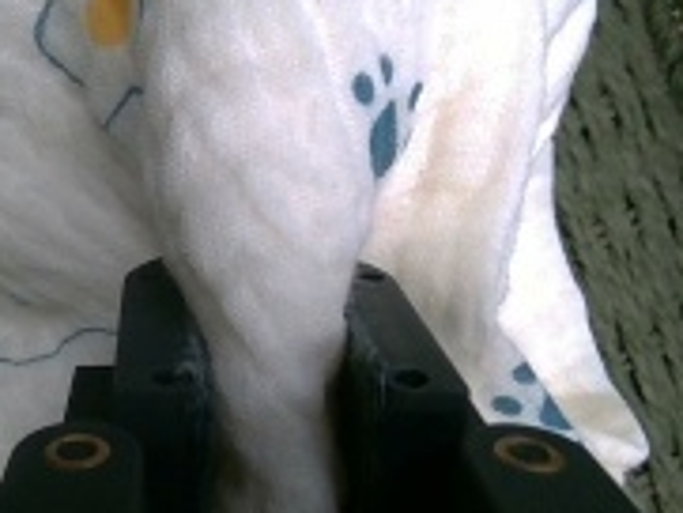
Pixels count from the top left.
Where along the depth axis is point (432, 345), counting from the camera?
I'd say 8.6cm.
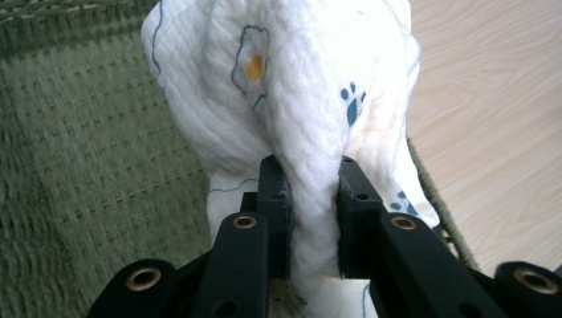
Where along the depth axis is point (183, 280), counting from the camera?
I'd say 6.3cm.
